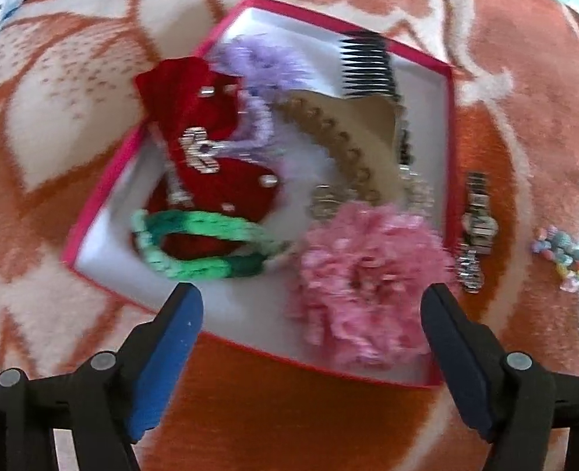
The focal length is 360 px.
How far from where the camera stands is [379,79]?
271 mm

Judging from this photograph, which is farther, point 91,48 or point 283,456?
point 91,48

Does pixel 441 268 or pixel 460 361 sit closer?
pixel 460 361

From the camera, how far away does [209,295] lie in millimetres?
193

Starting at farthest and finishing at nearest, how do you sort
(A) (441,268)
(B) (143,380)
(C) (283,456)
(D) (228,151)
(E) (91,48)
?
(E) (91,48), (D) (228,151), (A) (441,268), (C) (283,456), (B) (143,380)

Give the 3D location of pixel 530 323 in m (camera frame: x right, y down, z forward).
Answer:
(0.167, 0.067, 0.207)

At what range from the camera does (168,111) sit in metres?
0.191

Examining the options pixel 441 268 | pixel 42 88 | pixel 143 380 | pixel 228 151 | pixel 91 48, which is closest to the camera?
pixel 143 380

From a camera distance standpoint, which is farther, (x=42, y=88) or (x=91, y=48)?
(x=91, y=48)

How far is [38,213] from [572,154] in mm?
483

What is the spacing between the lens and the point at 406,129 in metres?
0.267

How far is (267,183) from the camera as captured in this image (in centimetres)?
20.6

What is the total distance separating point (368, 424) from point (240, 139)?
0.182m

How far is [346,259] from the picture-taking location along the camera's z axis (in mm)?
181

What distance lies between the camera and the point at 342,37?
0.292 meters

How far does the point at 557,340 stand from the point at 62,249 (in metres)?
0.329

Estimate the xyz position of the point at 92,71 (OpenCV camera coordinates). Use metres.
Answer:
(-0.170, -0.132, 0.248)

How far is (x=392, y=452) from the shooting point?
16.7cm

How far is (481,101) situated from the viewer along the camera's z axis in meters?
0.329

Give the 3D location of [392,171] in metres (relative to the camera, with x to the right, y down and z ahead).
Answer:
(0.061, -0.038, 0.206)

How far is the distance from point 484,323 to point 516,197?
0.405 ft

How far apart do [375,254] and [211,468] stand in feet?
0.458

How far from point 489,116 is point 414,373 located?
0.281m
